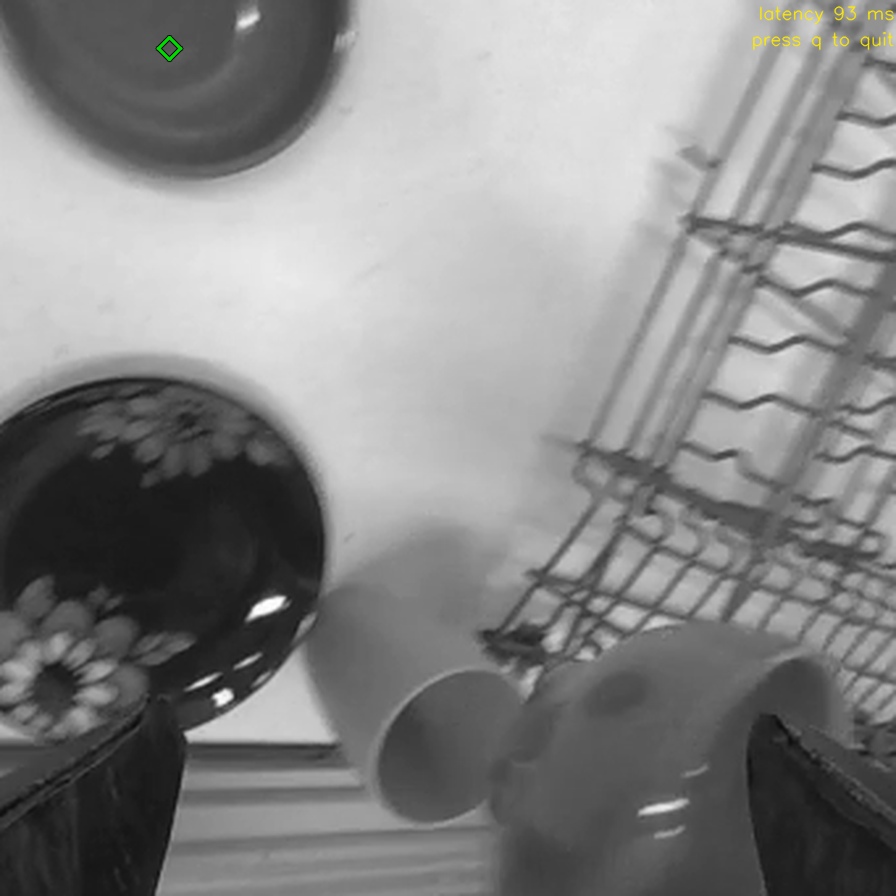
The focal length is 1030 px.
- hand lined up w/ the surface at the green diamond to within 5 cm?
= Nope.
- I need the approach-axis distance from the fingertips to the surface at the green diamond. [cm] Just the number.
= 28.5
